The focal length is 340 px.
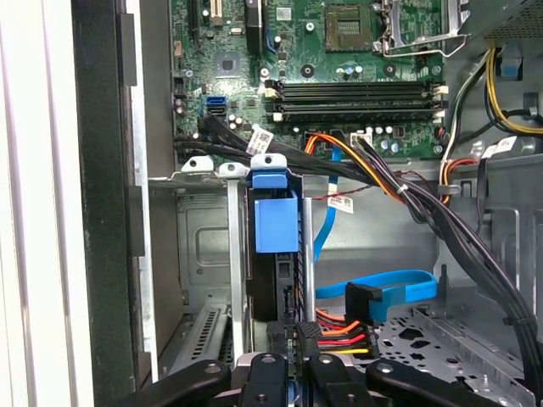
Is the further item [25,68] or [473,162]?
[25,68]

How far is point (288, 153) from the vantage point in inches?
9.38

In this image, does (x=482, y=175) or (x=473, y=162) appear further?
(x=473, y=162)

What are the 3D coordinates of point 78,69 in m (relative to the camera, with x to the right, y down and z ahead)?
(-0.082, -0.059, 0.142)

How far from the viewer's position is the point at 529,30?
26.6cm

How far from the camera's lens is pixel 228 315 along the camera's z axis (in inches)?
11.27

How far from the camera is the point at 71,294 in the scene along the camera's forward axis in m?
0.320

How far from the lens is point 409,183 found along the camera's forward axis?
0.257 m

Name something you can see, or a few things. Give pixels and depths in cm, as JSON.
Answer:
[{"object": "disk", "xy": [270, 284], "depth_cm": 17.0}]

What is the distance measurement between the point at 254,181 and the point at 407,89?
8.42 inches

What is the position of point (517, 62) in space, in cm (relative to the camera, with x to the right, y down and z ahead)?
(23.8, -14.0, 31.9)

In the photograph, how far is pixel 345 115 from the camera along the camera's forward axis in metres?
0.291

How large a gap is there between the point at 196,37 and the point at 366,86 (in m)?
0.157

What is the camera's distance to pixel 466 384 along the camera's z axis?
0.683 feet

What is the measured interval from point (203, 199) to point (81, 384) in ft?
0.712

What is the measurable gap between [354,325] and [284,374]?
0.293ft

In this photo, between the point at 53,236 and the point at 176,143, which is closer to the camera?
the point at 176,143

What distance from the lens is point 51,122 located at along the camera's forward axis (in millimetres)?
314
